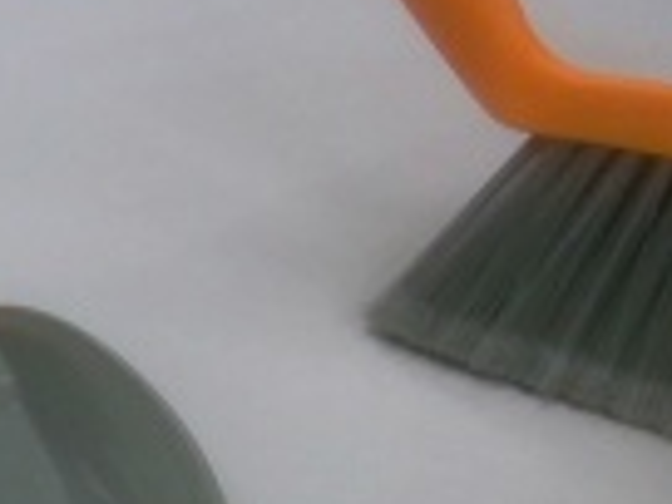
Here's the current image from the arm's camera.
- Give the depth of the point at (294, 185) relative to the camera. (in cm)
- 34.3 cm
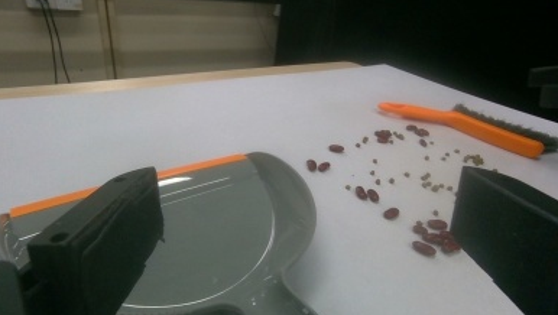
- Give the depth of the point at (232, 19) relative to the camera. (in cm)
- 156.3 cm
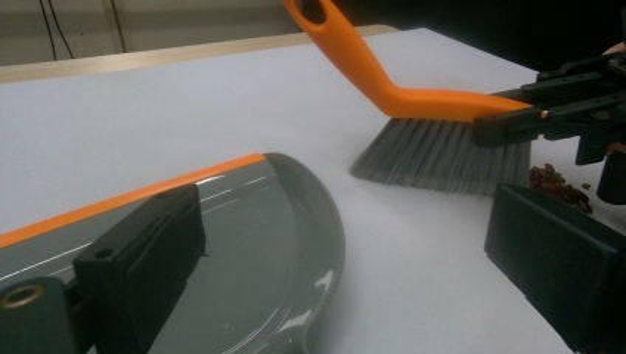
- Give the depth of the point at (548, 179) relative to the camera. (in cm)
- 28.5 cm
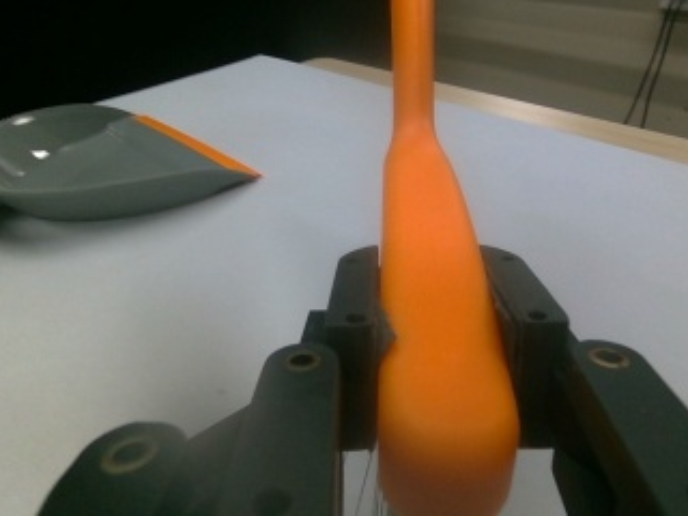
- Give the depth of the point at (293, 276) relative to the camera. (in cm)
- 24.4 cm
